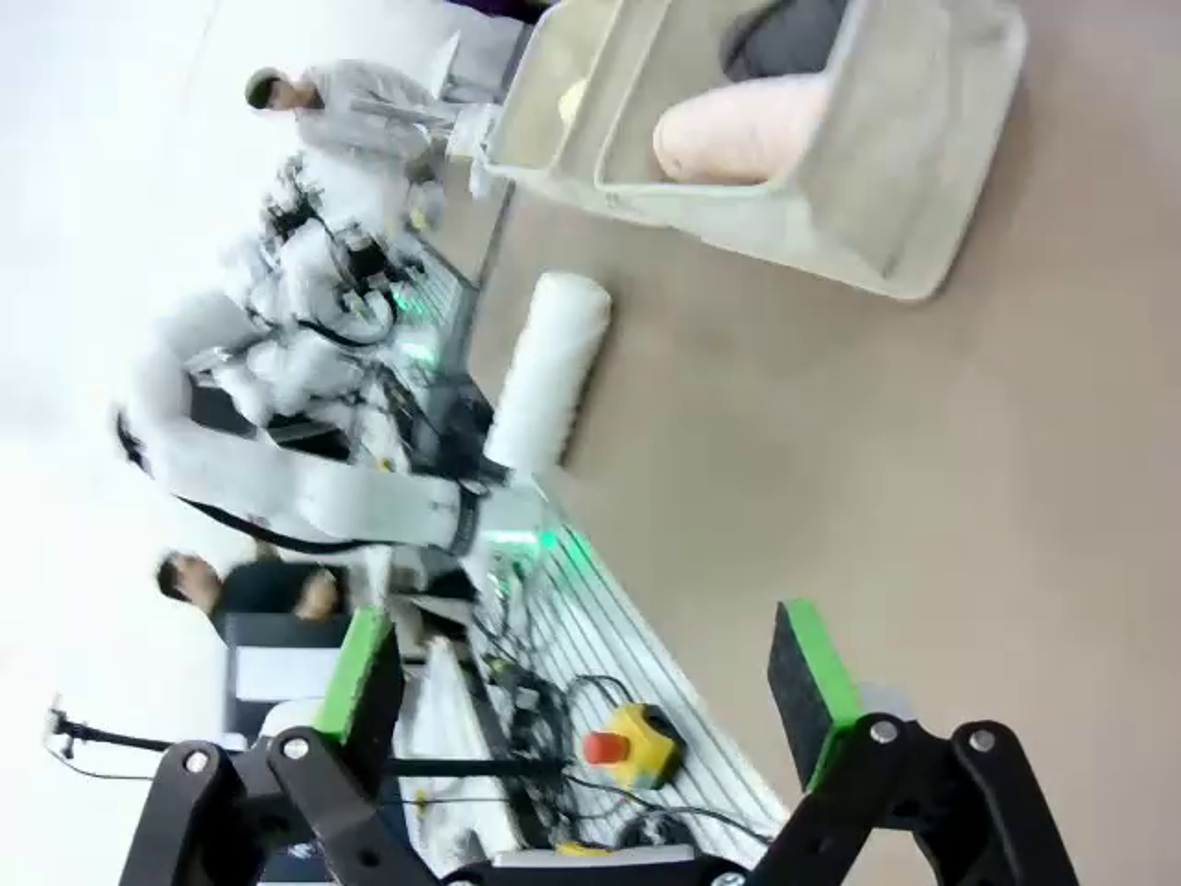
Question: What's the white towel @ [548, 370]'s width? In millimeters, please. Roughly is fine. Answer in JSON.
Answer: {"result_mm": 78}

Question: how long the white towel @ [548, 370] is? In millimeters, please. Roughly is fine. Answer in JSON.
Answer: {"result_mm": 219}

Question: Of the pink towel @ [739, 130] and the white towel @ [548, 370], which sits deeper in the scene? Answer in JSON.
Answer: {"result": "white towel"}

